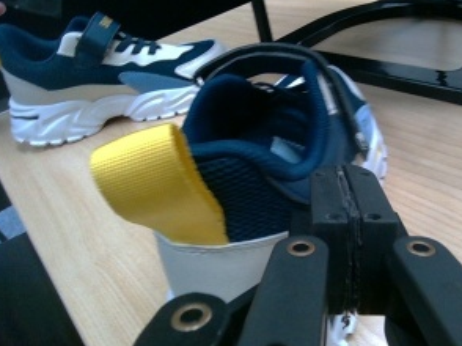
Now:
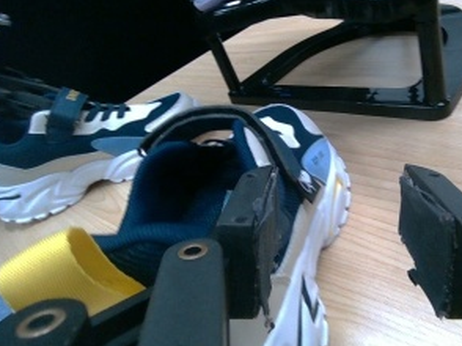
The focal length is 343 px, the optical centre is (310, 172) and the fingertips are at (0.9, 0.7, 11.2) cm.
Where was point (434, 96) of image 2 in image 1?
out of view
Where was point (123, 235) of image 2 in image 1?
[210, 145]
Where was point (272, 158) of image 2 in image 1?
[339, 106]
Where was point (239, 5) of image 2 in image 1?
out of view
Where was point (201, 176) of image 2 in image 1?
[248, 116]
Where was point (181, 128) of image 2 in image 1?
[242, 62]
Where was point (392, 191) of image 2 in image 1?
[429, 168]
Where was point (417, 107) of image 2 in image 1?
[460, 91]
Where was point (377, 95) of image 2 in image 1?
[419, 74]
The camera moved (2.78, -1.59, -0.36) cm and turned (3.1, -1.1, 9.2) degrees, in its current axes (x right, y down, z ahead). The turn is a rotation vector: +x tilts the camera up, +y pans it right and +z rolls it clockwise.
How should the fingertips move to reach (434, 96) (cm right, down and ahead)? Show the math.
In image 1: out of view, so can't triangulate
Depth ≈ 26.5 cm
Right of the camera = (x - centre x) * depth / focal length = (434 - 310) * 26.5 / 343 = 9.6 cm
Down from the camera = (y - centre y) * depth / focal length = (96 - 172) * 26.5 / 343 = -5.9 cm
From the fingertips = (right, down, depth) - fingertips = (9.6, -5.9, 26.5) - (0.9, 0.7, 11.2) = (8.7, -6.6, 15.3) cm
Is that point where the fingertips would close? no
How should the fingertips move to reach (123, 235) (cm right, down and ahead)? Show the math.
In image 1: (210, 145)
Lens distortion: small
With the camera's turn undone = (210, 145) rotated by (-3.1, 1.1, -9.2) degrees = (216, 179)
Parallax in x = 216 - 123 = 93 px
Pixels from centre = 216 - 310 = -94 px
Depth = (focal length * move right - pixels from centre * move ahead) / parallax = (343 * 2.78 - (-94) * (-0.36)) / 93 = (953.54 - 33.84) / 93 = 919.7 / 93 = 9.9 cm
Right of the camera = (x - centre x) * depth / focal length = (123 - 310) * 9.9 / 343 = -5.4 cm
Down from the camera = (y - centre y) * depth / focal length = (235 - 172) * 9.9 / 343 = 1.8 cm
From the fingertips = (right, down, depth) - fingertips = (-5.4, 1.8, 9.9) - (0.9, 0.7, 11.2) = (-6.3, 1.1, -1.3) cm
Is that point where the fingertips would close? no
